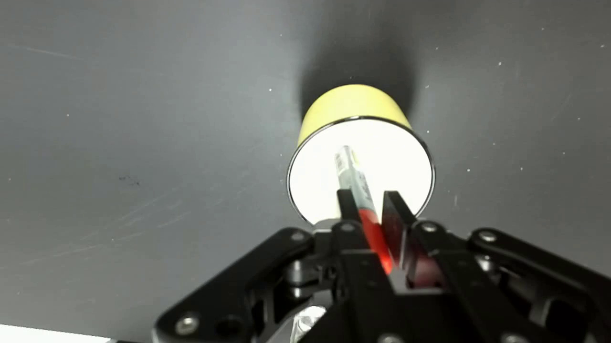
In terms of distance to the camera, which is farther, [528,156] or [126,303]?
[126,303]

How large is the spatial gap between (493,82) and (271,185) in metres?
0.208

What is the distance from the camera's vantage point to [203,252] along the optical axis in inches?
15.37

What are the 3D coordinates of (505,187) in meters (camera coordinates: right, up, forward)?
(0.183, -0.013, 0.324)

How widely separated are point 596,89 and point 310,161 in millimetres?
235

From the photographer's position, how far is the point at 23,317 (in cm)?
47.2

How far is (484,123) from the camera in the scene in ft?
0.956

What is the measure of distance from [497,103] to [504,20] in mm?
63

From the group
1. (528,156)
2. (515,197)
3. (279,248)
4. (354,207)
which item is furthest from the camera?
(515,197)

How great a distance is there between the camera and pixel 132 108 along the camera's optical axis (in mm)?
301

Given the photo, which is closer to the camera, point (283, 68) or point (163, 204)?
point (283, 68)

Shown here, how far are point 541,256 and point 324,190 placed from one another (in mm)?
138

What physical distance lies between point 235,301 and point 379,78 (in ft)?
0.749

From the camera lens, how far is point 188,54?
0.274 m

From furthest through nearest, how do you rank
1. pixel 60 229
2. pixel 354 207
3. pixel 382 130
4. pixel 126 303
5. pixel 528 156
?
pixel 126 303 > pixel 60 229 > pixel 528 156 > pixel 382 130 > pixel 354 207

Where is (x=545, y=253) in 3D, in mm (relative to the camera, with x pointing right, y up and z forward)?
(76, -26, 111)

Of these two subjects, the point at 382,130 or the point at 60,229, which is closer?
the point at 382,130

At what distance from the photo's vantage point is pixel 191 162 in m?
0.328

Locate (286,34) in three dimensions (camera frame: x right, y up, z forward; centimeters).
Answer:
(-1.6, 10.4, 26.2)

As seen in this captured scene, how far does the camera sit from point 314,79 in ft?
0.916

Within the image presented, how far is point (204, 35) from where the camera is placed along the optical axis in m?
0.266

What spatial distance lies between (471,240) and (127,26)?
10.88 inches

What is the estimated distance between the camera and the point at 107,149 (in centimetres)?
32.5
